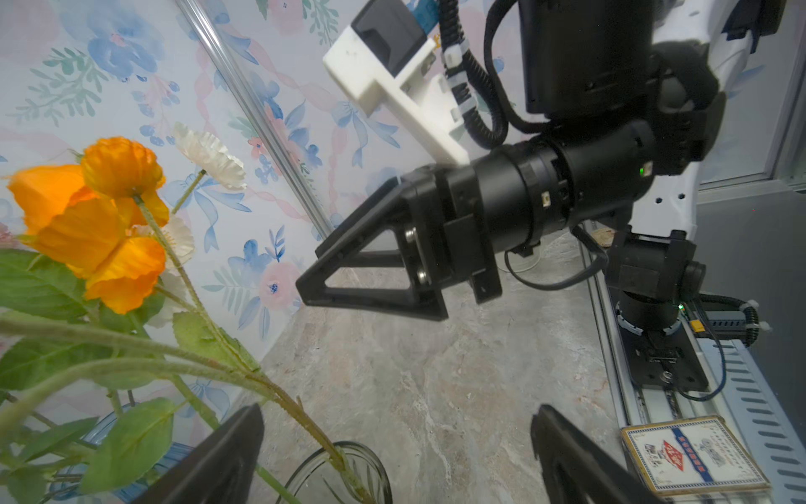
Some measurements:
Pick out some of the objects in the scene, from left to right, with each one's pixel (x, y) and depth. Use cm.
- orange flower: [89, 232]; 17.3 cm
- orange flower: [121, 169]; 18.1 cm
- white flower: [179, 237]; 24.4 cm
- playing card box: [699, 456]; 27.8 cm

